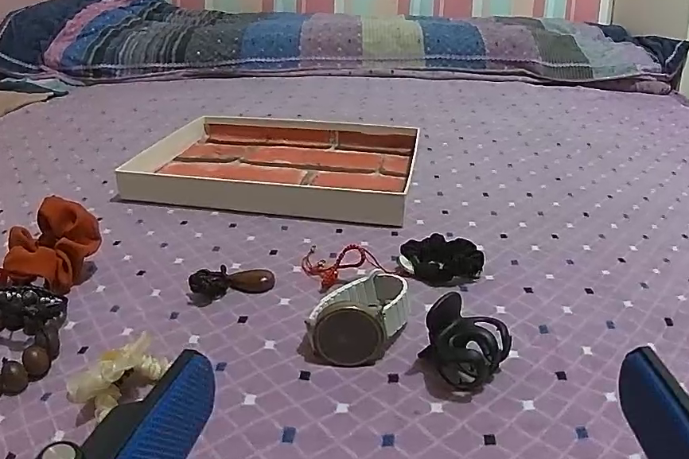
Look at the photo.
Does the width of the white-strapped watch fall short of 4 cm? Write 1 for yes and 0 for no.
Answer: 0
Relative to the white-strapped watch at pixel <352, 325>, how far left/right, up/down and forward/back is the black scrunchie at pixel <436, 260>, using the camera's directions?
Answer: 5.7 cm to the right, 2.8 cm up, 12.9 cm forward
